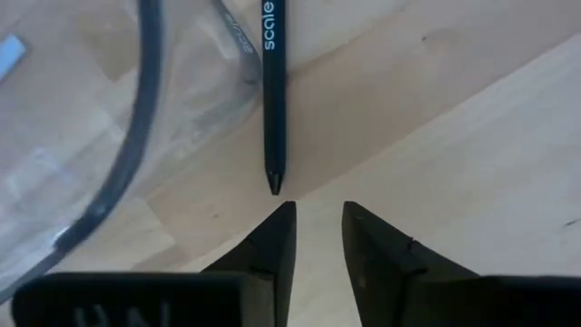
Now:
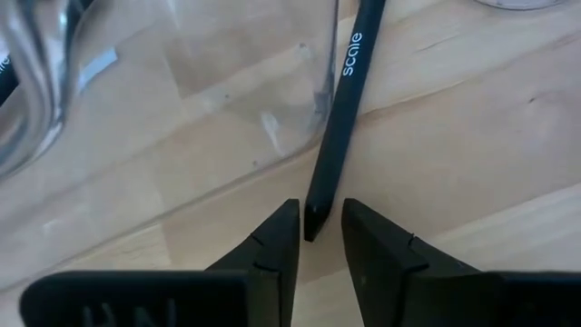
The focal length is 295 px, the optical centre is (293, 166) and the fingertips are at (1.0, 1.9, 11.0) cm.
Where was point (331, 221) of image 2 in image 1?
[289, 174]
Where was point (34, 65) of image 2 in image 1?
out of view
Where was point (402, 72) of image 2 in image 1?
[313, 26]
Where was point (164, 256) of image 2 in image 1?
[155, 220]
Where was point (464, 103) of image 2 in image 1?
[371, 49]
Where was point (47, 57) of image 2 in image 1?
out of view
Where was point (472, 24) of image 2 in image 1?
out of view
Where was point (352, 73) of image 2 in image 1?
[274, 46]
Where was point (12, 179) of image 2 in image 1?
out of view
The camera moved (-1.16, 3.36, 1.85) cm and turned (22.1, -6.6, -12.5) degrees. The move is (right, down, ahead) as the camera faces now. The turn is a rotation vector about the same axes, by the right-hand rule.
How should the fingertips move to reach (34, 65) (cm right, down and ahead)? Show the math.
Same point in image 1: out of view, so can't triangulate
Depth by eye ≈ 15.1 cm
Right of the camera = (x − centre x) × depth / focal length = (34 − 293) × 15.1 / 295 = -13.3 cm
Down from the camera = (y − centre y) × depth / focal length = (65 − 166) × 15.1 / 295 = -5.2 cm
From the fingertips = (right, down, depth) − fingertips = (-13.3, -5.2, 15.1) − (1.0, 1.9, 11.0) = (-14.3, -7.1, 4.1) cm
Between the fingers? no
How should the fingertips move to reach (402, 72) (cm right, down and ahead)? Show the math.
Same point in image 1: (313, 26)
Lens distortion: small
Corrected for the turn = (313, 26) rotated by (-22.1, 6.6, 12.5) degrees = (360, 157)
Shift in y = 157 − 72 = 85 px
Pixels from centre = 157 − 166 = -9 px
Depth = (focal length × move down − pixels from centre × move ahead) / shift = (295 × 3.36 − (-9) × 1.85) / 85 = (991.2 − (-16.65)) / 85 = 1007.85 / 85 = 11.9 cm
Right of the camera = (x − centre x) × depth / focal length = (402 − 293) × 11.9 / 295 = 4.4 cm
Down from the camera = (y − centre y) × depth / focal length = (72 − 166) × 11.9 / 295 = -3.8 cm
From the fingertips = (right, down, depth) − fingertips = (4.4, -3.8, 11.9) − (1.0, 1.9, 11.0) = (3.4, -5.7, 0.9) cm
Between the fingers? no
